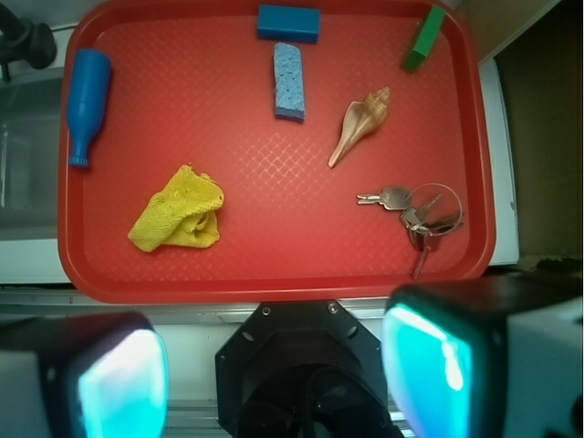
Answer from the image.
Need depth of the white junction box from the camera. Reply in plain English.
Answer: I don't see a white junction box.
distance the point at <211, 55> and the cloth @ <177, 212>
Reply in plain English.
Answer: 15.7 centimetres
